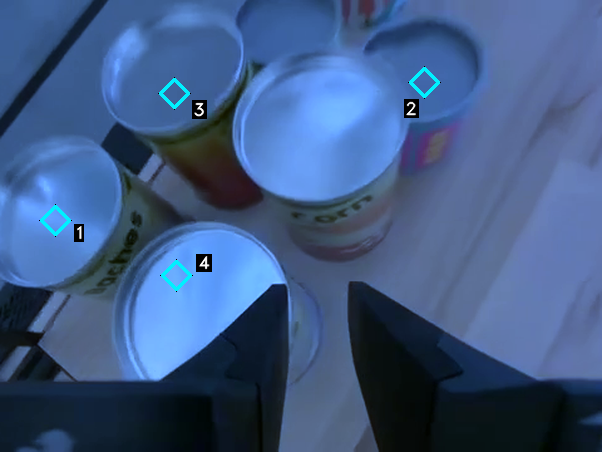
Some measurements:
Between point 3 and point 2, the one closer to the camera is point 3.
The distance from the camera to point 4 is 14.6 cm.
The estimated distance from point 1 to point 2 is 18.0 cm.
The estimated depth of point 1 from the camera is 16.4 cm.
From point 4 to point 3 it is 7.8 cm.
